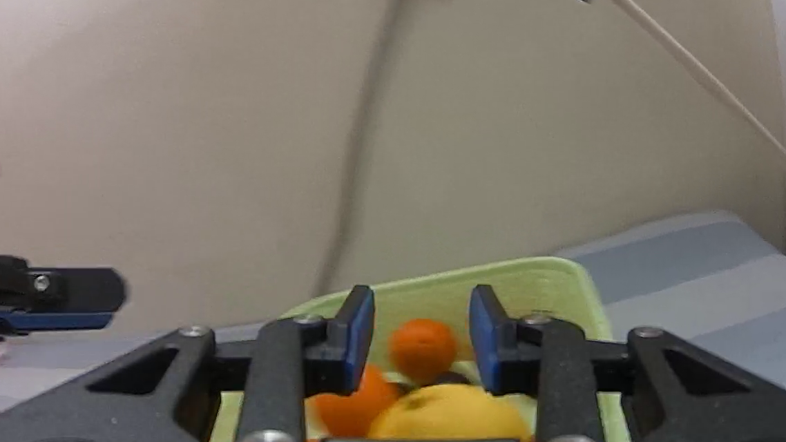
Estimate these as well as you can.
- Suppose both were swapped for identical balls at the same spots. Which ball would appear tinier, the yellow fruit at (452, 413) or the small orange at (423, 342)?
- the small orange
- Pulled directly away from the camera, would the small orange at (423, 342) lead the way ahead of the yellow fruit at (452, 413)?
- yes
